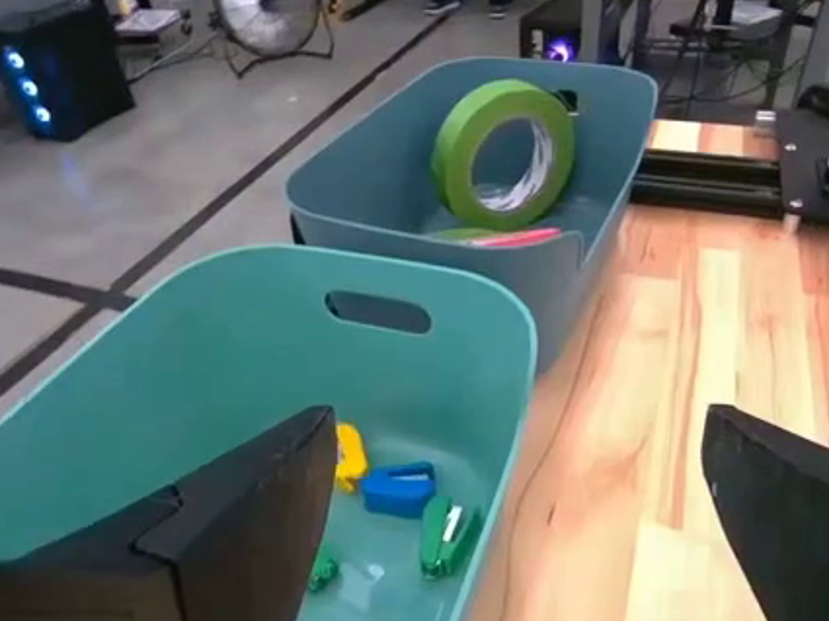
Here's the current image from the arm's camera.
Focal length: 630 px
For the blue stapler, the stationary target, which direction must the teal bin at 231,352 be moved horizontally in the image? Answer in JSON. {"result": "right"}
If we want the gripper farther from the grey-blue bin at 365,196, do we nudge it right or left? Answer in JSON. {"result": "right"}
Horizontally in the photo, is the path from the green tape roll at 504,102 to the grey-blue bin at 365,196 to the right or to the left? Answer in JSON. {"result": "left"}
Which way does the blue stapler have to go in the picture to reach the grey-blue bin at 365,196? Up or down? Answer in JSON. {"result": "up"}
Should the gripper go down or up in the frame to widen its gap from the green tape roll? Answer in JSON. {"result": "down"}
